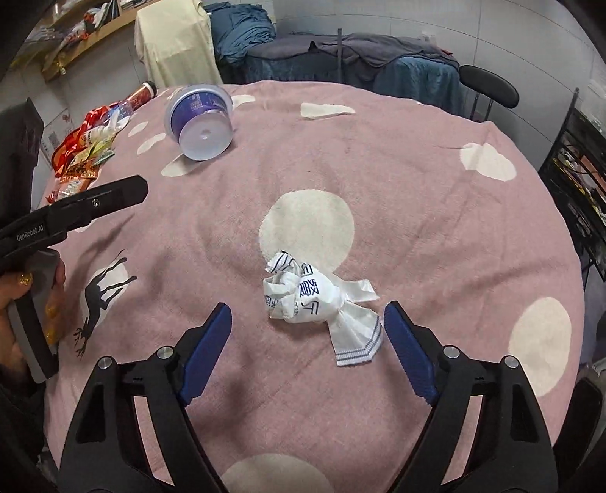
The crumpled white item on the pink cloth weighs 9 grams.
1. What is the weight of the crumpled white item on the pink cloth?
9 grams
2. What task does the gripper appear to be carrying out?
Picking up a crumpled white wrapper
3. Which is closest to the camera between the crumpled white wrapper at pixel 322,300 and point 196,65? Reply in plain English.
The crumpled white wrapper at pixel 322,300 is closest.
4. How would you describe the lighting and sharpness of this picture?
The scene is evenly lit indoors and mostly clear, with slight softness.
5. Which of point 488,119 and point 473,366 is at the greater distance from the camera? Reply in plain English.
Point 488,119 is more distant.
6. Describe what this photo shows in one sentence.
Two dark gripper jaws with blue pads reach toward a crumpled white wrapper on a pink cloth with pale spots, with a plastic cup and colourful packets further back and another handheld device at the left.
